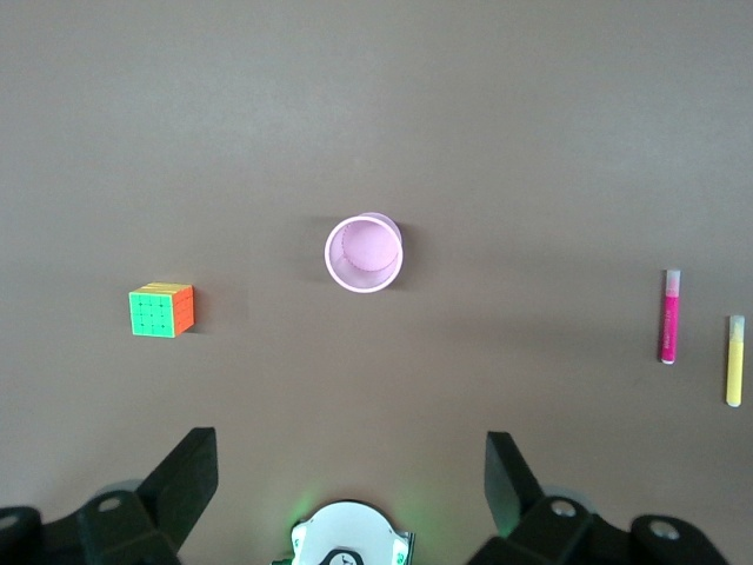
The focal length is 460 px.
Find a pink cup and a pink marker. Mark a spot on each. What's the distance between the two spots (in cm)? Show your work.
Pink cup: pixel (365, 246), depth ~ 61.6 cm
Pink marker: pixel (673, 276), depth ~ 60.0 cm
Offset across the image ~ 41.1 cm
Depth offset = 61.6 - 60.0 = 1.6 cm
Straight-line distance = sqrt(offset across the image**2 + depth offset**2) = sqrt(41.1**2 + 1.6**2) = 41.1 cm
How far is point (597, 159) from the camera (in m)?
0.58
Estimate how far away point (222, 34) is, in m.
0.57
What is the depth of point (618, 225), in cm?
59.4
